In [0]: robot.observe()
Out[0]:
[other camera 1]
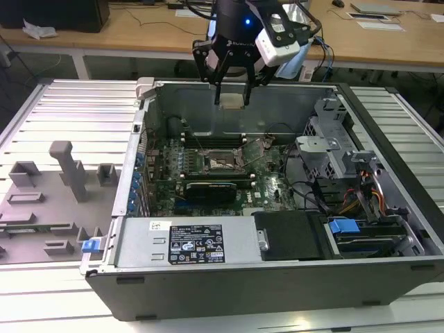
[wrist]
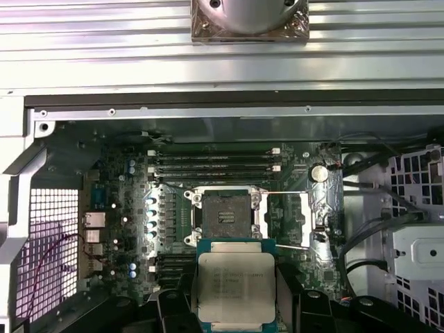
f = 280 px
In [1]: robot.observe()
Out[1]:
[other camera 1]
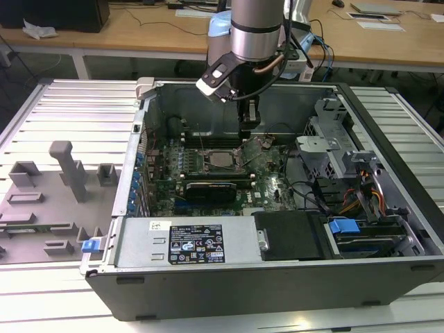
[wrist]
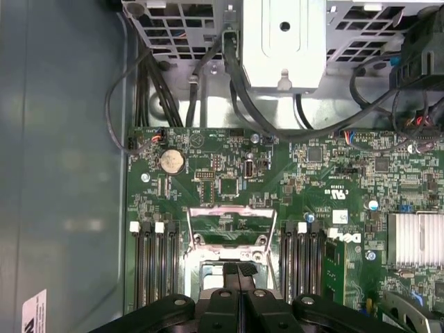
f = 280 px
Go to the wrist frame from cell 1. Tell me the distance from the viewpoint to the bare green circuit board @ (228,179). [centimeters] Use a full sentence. The depth at the bare green circuit board @ (228,179) is 23.8 cm.
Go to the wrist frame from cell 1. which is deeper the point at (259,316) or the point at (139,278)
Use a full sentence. Between the point at (259,316) and the point at (139,278), the object deeper in the scene is the point at (139,278).
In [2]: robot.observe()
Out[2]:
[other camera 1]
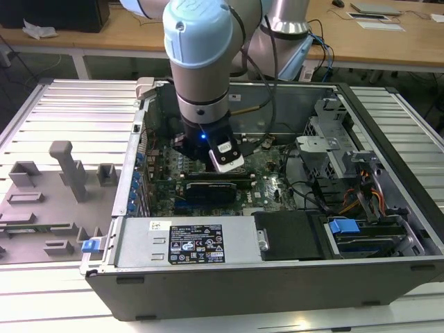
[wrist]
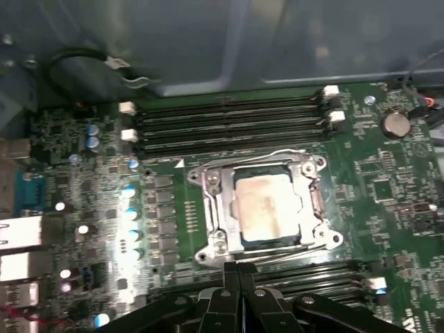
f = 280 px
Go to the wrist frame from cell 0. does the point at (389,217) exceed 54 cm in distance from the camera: no
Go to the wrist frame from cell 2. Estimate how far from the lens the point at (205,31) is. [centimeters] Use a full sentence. The distance between the lens and the point at (205,31) is 15.2 cm.
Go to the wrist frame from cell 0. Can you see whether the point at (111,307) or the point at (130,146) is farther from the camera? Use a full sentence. Checking the point at (111,307) against the point at (130,146), the farther from the camera turns out to be the point at (130,146).
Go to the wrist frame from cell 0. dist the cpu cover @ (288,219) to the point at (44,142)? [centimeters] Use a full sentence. The actual distance between the cpu cover @ (288,219) and the point at (44,142) is close to 26.4 cm.
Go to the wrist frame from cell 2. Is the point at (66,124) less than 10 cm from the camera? no
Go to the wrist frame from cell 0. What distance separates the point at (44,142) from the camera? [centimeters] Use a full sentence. The camera's distance to the point at (44,142) comes out to 21.2 cm.
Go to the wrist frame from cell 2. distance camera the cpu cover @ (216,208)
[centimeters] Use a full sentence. From where the picture was taken, the cpu cover @ (216,208) is about 18.8 cm away.
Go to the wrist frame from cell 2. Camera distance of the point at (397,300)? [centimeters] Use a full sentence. The picture puts the point at (397,300) at a depth of 18.8 cm.
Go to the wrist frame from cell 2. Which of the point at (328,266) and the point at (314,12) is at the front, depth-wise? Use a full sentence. Between the point at (328,266) and the point at (314,12), the one that comes first in depth is the point at (314,12).
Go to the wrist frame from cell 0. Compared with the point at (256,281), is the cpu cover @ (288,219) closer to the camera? no
